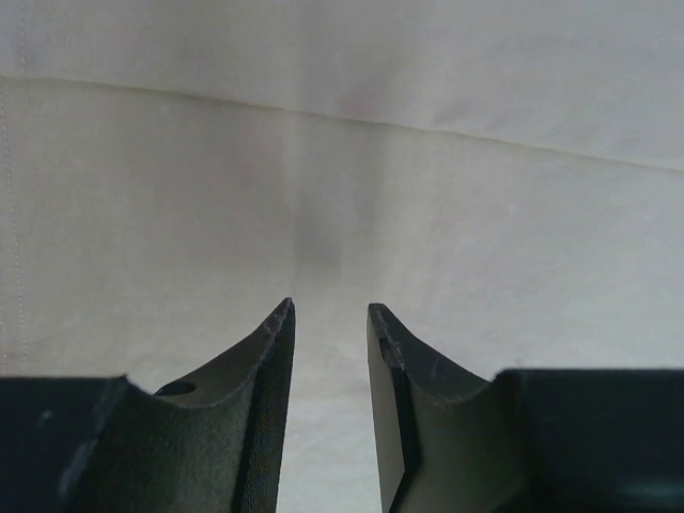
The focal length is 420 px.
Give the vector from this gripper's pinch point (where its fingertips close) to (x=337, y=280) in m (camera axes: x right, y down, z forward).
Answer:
(0.001, -0.009, 0.025)

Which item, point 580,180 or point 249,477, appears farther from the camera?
point 580,180

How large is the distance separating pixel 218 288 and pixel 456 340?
0.111 m

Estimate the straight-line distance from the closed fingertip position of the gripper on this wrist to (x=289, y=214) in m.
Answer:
0.040

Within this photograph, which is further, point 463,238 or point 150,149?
point 463,238

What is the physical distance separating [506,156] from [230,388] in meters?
0.136

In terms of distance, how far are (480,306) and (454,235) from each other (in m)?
0.039

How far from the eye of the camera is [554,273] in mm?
189

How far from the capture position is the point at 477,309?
0.192m

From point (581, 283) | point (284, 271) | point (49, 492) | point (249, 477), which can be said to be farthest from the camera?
point (581, 283)

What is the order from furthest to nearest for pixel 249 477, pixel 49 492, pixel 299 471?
pixel 299 471 → pixel 249 477 → pixel 49 492

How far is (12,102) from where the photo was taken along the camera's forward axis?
0.427 ft

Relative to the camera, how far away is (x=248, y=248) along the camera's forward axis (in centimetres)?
16.3

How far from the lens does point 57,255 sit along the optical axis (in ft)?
0.502

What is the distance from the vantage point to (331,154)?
152 millimetres

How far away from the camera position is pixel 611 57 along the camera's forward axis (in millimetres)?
151

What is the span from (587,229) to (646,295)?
0.056 m

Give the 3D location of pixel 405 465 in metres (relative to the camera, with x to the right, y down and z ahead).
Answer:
(0.010, 0.034, 0.069)

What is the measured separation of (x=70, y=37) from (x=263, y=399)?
0.123 m

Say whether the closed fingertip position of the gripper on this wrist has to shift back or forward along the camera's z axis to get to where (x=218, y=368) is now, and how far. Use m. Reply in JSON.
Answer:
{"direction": "back", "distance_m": 0.062}

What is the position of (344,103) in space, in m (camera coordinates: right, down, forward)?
(0.001, -0.054, 0.145)

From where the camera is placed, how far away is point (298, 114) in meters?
0.144

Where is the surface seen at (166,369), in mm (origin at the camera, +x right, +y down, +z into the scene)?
(-77, 48, 181)

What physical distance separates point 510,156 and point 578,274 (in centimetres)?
7.0

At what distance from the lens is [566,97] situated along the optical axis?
15.5 cm

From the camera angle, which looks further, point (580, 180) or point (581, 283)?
point (581, 283)

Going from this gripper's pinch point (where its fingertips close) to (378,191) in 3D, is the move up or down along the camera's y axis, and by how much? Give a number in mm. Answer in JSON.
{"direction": "up", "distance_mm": 44}
